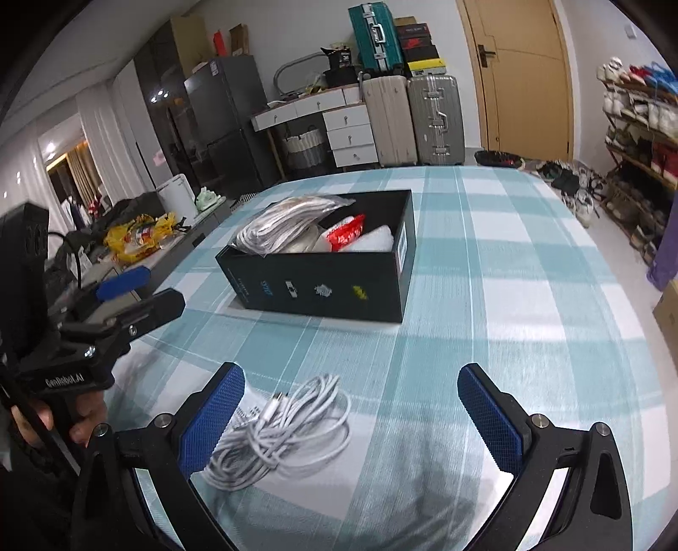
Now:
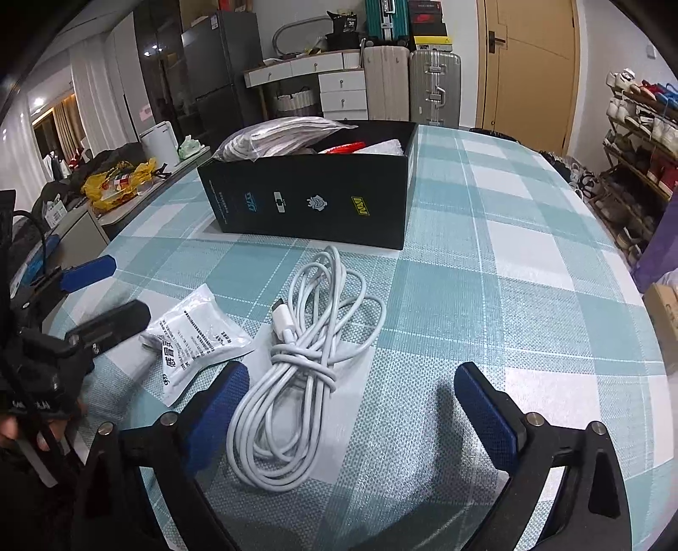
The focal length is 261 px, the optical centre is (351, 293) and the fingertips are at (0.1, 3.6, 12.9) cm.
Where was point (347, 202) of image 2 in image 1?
[348, 290]
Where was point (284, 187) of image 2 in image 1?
[293, 277]
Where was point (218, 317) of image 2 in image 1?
[249, 391]
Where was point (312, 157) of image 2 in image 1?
[313, 256]
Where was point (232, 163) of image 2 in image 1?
[245, 255]
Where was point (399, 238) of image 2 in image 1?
[397, 316]
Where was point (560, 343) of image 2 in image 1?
[545, 398]
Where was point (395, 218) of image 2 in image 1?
[391, 301]
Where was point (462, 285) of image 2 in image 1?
[453, 354]
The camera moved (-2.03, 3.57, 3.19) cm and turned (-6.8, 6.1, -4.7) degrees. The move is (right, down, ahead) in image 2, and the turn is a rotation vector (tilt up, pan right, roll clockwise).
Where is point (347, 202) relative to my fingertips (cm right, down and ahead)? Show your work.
Match in image 1: (348, 290)
Lens distortion: too large to triangulate
Depth ≈ 17.5 cm
Right of the camera ≈ -0.3 cm
Down from the camera ≈ -6.3 cm
Offset = (right, down, depth) - fingertips = (-0.3, -6.3, 17.5) - (0.1, 3.6, 12.9) = (-0.4, -9.9, 4.6) cm
Would closing now pinch that exact spot? no
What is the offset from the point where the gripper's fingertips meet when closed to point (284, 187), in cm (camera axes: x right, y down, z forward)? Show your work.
Match in image 1: (293, 277)
Lens distortion: too large to triangulate
Depth ≈ 17.7 cm
Right of the camera ≈ -5.0 cm
Down from the camera ≈ -7.9 cm
Offset = (right, down, depth) - fingertips = (-5.0, -7.9, 17.7) - (0.1, 3.6, 12.9) = (-5.1, -11.5, 4.8) cm
Would closing now pinch that exact spot? no
